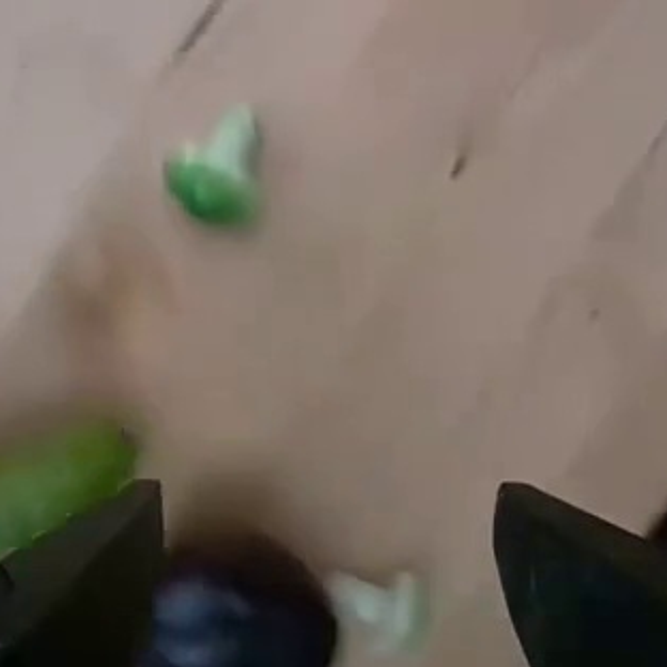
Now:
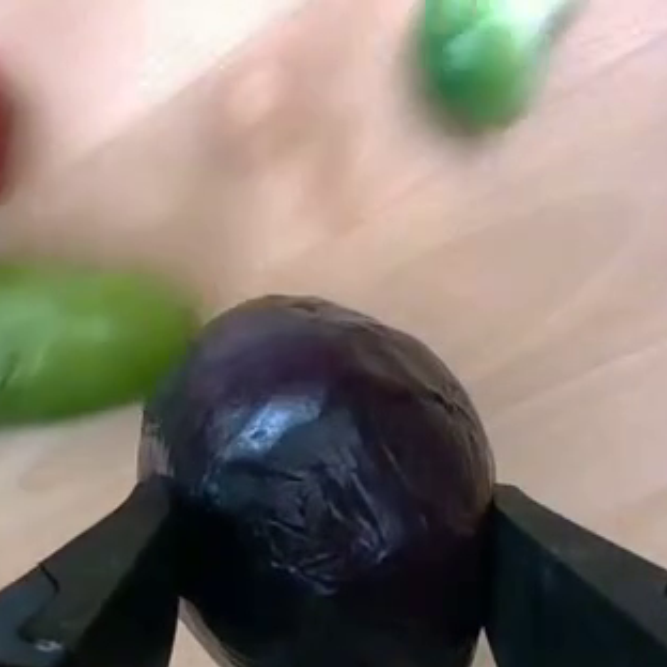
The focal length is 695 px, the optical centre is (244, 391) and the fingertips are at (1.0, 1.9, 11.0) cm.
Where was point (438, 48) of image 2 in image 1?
[189, 197]
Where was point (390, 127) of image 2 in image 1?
[184, 245]
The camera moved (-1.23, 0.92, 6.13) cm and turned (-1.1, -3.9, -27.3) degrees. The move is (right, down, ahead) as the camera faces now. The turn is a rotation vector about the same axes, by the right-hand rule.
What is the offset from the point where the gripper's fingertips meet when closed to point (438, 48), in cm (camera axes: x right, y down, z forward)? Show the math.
Match in image 1: (189, 197)
Lens distortion: small
Corrected for the turn = (189, 197) rotated by (1.1, 3.9, 27.3) degrees = (333, 190)
Shift in y = 190 − 48 = 142 px
Pixels from centre = 190 − 391 = -201 px
Depth = (focal length × move down − pixels from centre × move ahead) ÷ shift = (695 × 0.92 − (-201) × 6.13) ÷ 142 = (639.4 − (-1232.13)) ÷ 142 = 1871.53 ÷ 142 = 13.2 cm
Right of the camera = (x − centre x) × depth ÷ focal length = (438 − 244) × 13.2 ÷ 695 = 3.7 cm
Down from the camera = (y − centre y) × depth ÷ focal length = (48 − 391) × 13.2 ÷ 695 = -6.5 cm
From the fingertips = (right, down, depth) − fingertips = (3.7, -6.5, 13.2) − (1.0, 1.9, 11.0) = (2.7, -8.4, 2.2) cm
Is that point where the fingertips would close? no
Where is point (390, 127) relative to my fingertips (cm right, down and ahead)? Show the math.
Match in image 1: (184, 245)
Lens distortion: small
Corrected for the turn = (184, 245) rotated by (1.1, 3.9, 27.3) degrees = (307, 231)
Shift in y = 231 − 127 = 104 px
Pixels from centre = 231 − 391 = -160 px
Depth = (focal length × move down − pixels from centre × move ahead) ÷ shift = (695 × 0.92 − (-160) × 6.13) ÷ 104 = (639.4 − (-980.8)) ÷ 104 = 1620.2 ÷ 104 = 15.6 cm
Right of the camera = (x − centre x) × depth ÷ focal length = (390 − 244) × 15.6 ÷ 695 = 3.3 cm
Down from the camera = (y − centre y) × depth ÷ focal length = (127 − 391) × 15.6 ÷ 695 = -5.9 cm
From the fingertips = (right, down, depth) − fingertips = (3.3, -5.9, 15.6) − (1.0, 1.9, 11.0) = (2.3, -7.8, 4.6) cm
Is that point where the fingertips would close? no
